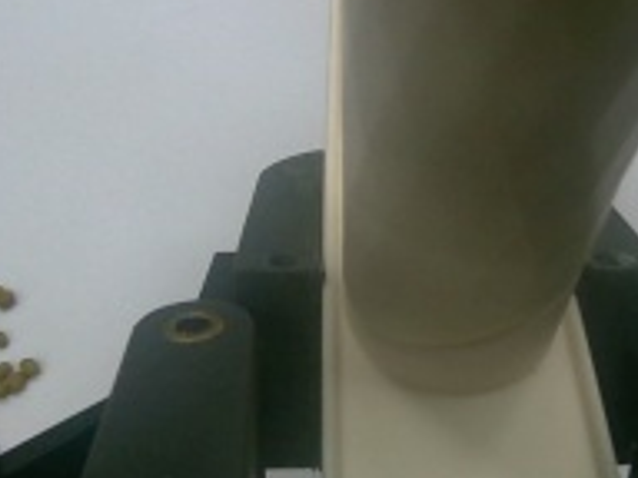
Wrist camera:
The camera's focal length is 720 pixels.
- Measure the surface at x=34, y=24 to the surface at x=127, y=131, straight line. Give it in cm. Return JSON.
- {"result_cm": 7.9}
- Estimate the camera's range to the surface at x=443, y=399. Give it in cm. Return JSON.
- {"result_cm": 7.7}
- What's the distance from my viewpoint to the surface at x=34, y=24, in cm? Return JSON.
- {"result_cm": 28.4}
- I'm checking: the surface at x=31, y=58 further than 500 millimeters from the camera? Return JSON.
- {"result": false}
